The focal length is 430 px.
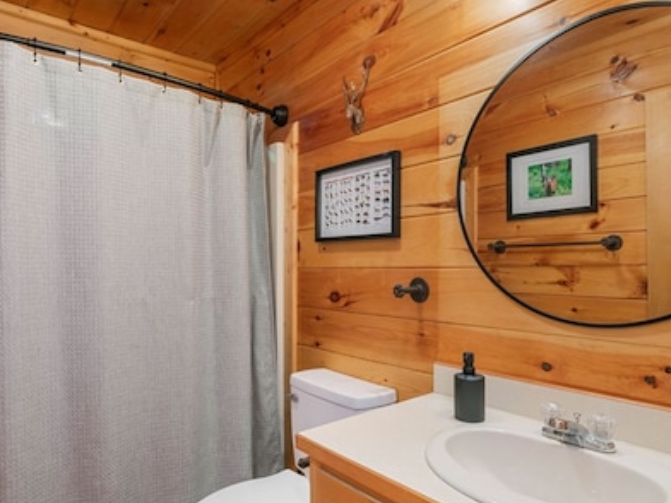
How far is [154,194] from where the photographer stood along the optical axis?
5.30 ft

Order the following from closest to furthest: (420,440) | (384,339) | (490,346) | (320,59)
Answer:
1. (420,440)
2. (490,346)
3. (384,339)
4. (320,59)

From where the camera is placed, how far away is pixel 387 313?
1.49 metres

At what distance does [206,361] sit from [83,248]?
2.00 ft

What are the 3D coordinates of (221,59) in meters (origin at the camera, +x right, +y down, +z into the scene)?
(-0.62, -1.04, 2.37)

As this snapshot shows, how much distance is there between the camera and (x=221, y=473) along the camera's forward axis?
170 cm

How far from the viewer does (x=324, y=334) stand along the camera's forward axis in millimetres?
1778

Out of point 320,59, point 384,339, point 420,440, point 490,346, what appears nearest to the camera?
point 420,440

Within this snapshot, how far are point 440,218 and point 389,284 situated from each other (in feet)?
0.99

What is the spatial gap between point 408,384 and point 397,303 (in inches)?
10.5

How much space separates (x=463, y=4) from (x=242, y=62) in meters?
1.32

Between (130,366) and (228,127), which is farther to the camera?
(228,127)

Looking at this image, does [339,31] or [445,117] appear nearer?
[445,117]

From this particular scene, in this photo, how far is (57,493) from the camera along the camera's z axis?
1361 millimetres

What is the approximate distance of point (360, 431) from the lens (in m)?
1.00

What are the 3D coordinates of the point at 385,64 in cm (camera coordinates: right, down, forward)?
(17, -65, 153)

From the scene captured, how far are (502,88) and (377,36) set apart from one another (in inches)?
22.7

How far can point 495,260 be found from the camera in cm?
118

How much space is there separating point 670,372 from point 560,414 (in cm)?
23

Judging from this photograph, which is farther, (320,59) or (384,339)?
(320,59)

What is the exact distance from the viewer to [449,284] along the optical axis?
130 cm

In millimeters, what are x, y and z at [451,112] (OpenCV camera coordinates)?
(347, -417, 1316)

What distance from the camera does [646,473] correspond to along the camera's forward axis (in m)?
0.78
